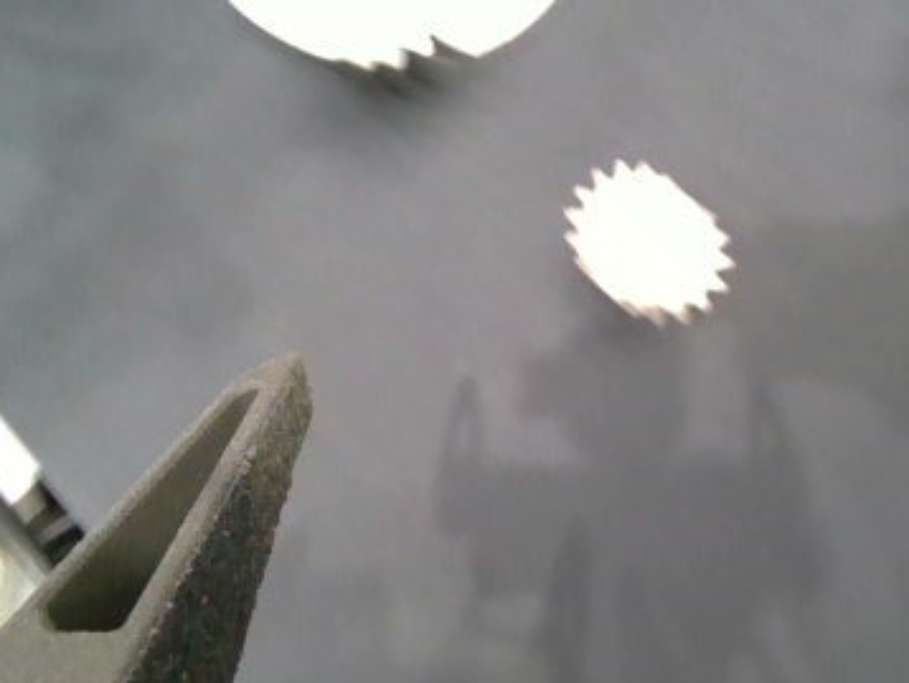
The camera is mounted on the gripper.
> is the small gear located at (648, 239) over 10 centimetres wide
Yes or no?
No
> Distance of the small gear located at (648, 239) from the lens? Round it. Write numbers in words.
Twenty-seven centimetres
